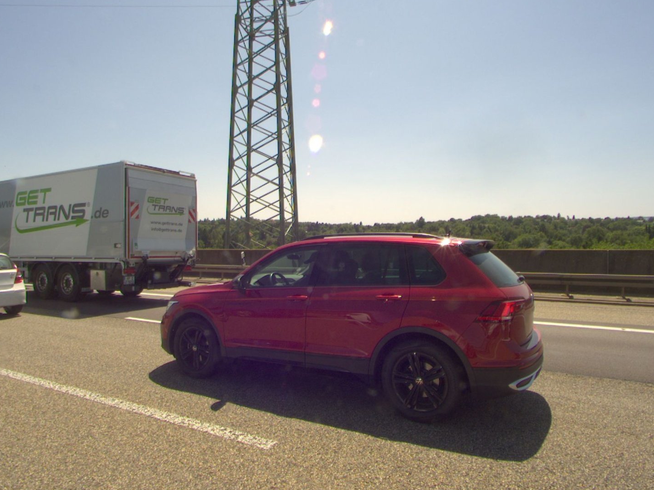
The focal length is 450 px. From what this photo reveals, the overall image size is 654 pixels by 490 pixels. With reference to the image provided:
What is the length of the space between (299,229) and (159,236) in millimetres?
40457

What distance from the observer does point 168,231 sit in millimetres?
12237

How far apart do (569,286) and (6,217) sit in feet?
58.0

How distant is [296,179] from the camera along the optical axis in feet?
171

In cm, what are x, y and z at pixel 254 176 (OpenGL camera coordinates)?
(-769, 698, -4704)

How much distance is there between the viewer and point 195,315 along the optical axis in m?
5.51

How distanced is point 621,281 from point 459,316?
11.4 meters

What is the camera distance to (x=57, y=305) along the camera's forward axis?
11.3 meters

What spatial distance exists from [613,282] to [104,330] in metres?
12.9

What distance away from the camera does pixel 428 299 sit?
13.0 feet

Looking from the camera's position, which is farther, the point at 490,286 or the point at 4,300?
the point at 4,300

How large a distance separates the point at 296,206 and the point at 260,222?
4.73 meters

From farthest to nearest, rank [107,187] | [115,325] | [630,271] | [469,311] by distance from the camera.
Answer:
[630,271] > [107,187] > [115,325] > [469,311]

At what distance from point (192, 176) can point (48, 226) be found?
446 cm

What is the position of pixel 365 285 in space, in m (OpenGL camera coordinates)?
(0.35, -0.37, -4.23)

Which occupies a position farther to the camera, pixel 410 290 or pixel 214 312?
pixel 214 312

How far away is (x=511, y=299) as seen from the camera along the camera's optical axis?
12.5ft

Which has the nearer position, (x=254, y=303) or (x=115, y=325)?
(x=254, y=303)

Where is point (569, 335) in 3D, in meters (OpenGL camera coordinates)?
(4.33, -1.57, -8.39)

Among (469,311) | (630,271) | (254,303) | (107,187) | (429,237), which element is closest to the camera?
(469,311)

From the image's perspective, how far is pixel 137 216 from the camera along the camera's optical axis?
11.3 meters

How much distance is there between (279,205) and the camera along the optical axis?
46.4m

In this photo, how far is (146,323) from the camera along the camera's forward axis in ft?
29.3
